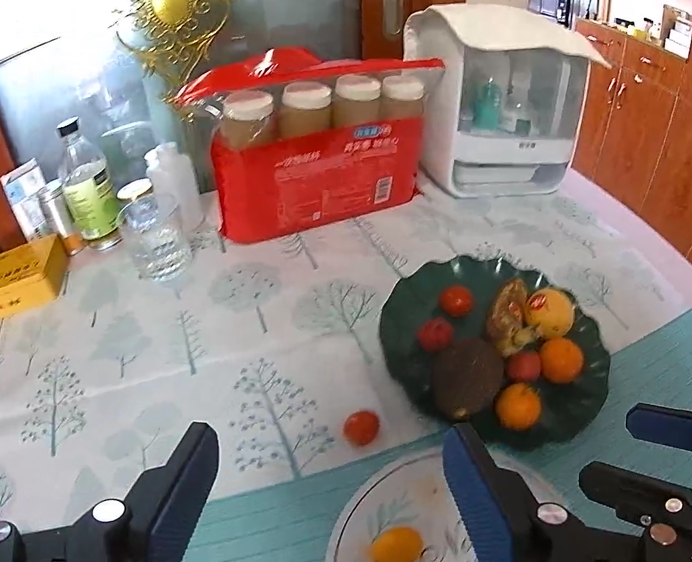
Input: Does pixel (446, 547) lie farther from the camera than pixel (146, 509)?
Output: Yes
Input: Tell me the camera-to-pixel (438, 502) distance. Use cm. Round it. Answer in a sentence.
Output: The camera sees pixel (438, 502) at a depth of 28 cm.
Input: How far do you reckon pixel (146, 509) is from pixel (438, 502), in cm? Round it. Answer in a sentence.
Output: The 3D distance between pixel (146, 509) and pixel (438, 502) comes to 27 cm.
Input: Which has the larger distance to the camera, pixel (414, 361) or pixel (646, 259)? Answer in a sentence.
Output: Of pixel (414, 361) and pixel (646, 259), the one farther from the camera is pixel (646, 259).
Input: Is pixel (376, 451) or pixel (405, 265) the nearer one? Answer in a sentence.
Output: Depth-wise, of pixel (376, 451) and pixel (405, 265), the nearer is pixel (376, 451).
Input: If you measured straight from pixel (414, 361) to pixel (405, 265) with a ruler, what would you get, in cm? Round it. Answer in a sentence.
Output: The direct distance between pixel (414, 361) and pixel (405, 265) works out to 16 cm.
